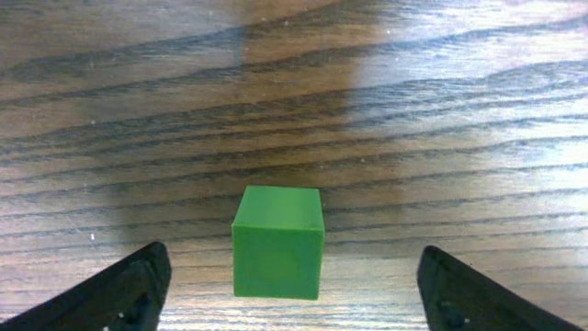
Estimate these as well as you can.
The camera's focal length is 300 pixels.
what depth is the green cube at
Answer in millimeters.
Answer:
84
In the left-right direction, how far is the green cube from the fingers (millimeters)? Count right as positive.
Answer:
-4
